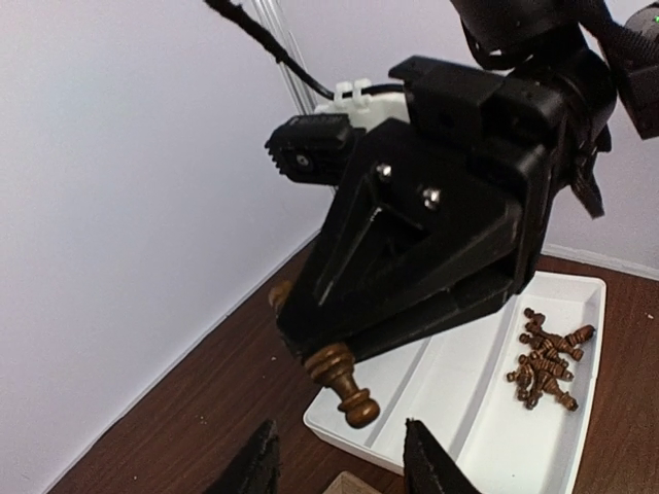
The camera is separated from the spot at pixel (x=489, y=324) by 39 centimetres.
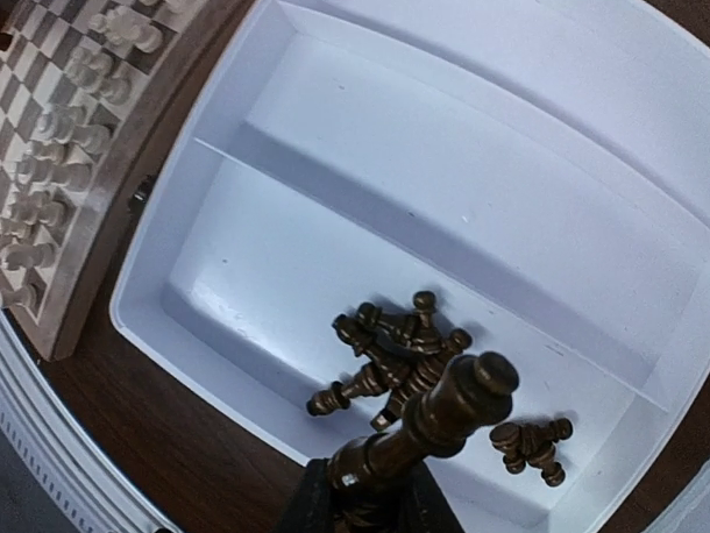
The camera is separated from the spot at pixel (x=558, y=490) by 17 centimetres.
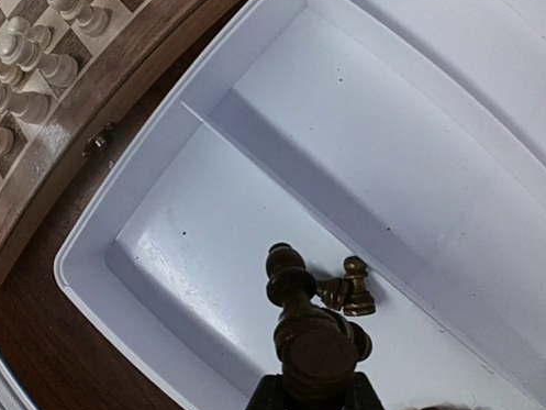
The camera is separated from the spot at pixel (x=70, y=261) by 16 centimetres.
